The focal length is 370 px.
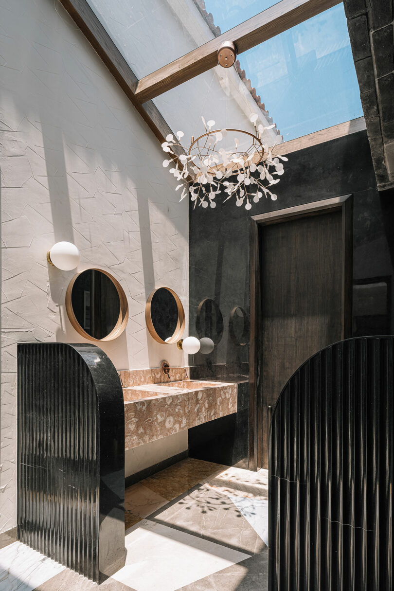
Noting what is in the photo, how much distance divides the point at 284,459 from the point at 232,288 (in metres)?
2.28

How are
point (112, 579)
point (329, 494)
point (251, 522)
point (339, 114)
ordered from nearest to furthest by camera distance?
point (329, 494) < point (112, 579) < point (251, 522) < point (339, 114)

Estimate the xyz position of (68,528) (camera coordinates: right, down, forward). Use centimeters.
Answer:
(-66, 120, 190)

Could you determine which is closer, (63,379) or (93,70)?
(63,379)

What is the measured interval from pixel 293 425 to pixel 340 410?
197mm

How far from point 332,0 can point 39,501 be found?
3.52 meters

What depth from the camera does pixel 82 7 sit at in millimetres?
2672

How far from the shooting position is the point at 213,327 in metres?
3.68

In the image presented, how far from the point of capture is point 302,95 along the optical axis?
2914 millimetres

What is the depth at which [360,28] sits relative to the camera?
4.09 ft

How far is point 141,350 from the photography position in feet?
10.6

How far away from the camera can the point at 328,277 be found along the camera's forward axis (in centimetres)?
316

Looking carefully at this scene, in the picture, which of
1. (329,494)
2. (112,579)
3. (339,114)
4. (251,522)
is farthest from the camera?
(339,114)

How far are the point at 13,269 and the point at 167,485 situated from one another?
2.12 metres

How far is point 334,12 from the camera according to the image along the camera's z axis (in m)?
2.49

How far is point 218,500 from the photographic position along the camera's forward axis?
2.81 metres

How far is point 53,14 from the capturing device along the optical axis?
2553mm

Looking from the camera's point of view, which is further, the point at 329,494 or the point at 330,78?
the point at 330,78

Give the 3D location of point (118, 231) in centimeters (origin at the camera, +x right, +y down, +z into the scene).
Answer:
(-64, -53, 305)

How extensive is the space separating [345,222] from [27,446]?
2.73 metres

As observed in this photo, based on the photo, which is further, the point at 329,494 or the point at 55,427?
the point at 55,427

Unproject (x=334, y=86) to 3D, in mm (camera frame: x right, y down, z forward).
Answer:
(1030, -1563, 2764)

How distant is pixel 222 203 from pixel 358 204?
132 centimetres
